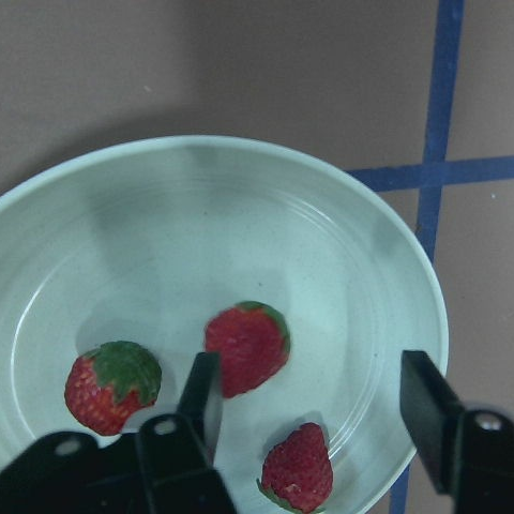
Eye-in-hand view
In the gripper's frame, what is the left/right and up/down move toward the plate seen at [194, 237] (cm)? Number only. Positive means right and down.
-4.1, -4.0
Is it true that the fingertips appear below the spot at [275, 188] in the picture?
yes
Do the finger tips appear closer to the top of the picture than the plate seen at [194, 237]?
no
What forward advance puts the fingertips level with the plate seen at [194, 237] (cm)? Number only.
2.6
